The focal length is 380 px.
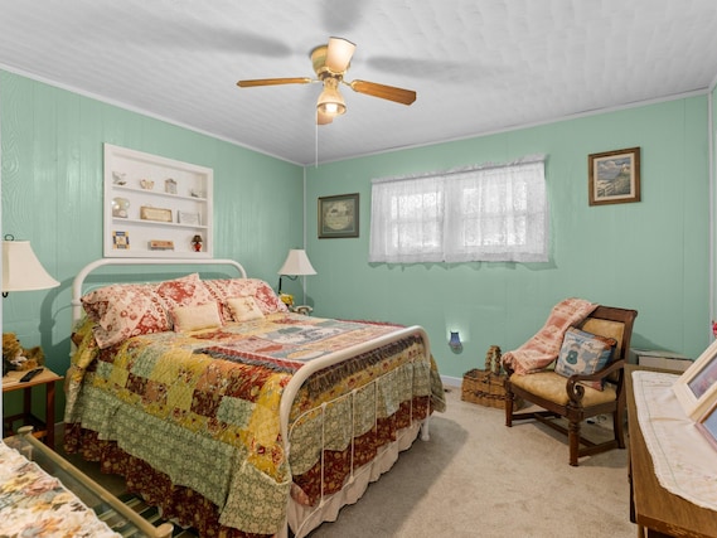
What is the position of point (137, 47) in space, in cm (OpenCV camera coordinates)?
(-145, -147, 254)

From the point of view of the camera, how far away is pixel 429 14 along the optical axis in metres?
2.13

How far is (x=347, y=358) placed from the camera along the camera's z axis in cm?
205

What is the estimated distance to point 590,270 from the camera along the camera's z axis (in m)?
3.47

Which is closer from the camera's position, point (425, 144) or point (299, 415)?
point (299, 415)

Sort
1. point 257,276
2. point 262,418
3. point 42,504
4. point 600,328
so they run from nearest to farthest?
1. point 42,504
2. point 262,418
3. point 600,328
4. point 257,276

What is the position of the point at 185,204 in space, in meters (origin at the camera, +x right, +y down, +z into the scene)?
(-1.81, -0.68, 4.04)

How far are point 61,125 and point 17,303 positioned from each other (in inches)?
55.9

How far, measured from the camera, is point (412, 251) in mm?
4454

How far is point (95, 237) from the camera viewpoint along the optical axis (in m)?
3.32

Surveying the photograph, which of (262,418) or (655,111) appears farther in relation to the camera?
(655,111)

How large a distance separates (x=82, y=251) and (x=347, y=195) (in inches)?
114

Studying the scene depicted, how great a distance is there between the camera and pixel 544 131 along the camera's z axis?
368 cm

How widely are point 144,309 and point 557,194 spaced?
3757 mm

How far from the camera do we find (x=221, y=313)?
340 cm

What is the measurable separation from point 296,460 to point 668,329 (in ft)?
10.8

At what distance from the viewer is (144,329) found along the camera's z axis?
275 centimetres

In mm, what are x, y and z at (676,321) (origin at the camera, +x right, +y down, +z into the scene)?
(2714, 451, 3100)

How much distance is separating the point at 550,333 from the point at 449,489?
5.49 feet

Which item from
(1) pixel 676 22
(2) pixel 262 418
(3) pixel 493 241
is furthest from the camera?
(3) pixel 493 241

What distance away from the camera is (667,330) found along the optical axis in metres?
3.13

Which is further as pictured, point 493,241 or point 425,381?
point 493,241

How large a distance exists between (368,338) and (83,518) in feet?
6.27
